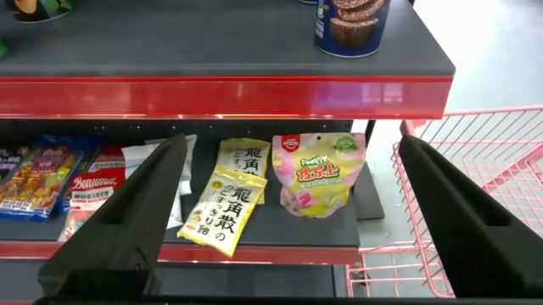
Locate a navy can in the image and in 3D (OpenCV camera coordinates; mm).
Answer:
(352,24), at (71, -111, 236)

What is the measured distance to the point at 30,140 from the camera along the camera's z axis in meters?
0.755

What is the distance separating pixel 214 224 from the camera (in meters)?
0.577

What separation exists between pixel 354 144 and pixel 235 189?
0.285 meters

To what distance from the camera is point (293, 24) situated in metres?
0.307

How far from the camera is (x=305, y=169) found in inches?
20.61

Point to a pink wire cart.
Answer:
(515, 170)

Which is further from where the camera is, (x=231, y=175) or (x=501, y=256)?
(x=231, y=175)

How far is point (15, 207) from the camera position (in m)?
0.609

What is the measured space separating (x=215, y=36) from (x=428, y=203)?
264mm

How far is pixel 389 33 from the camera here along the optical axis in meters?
0.288

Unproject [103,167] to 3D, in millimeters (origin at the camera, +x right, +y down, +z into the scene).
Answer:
(-405, 33, 670)

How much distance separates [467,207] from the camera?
85 millimetres

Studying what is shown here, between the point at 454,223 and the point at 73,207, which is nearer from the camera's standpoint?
the point at 454,223

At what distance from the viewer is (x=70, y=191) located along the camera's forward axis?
2.137ft

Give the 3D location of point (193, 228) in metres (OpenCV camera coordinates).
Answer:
(-0.159, 0.155, 0.575)

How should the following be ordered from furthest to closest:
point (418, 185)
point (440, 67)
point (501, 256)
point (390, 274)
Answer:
point (390, 274), point (440, 67), point (418, 185), point (501, 256)

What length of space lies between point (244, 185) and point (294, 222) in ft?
0.460

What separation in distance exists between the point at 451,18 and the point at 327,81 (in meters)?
2.551
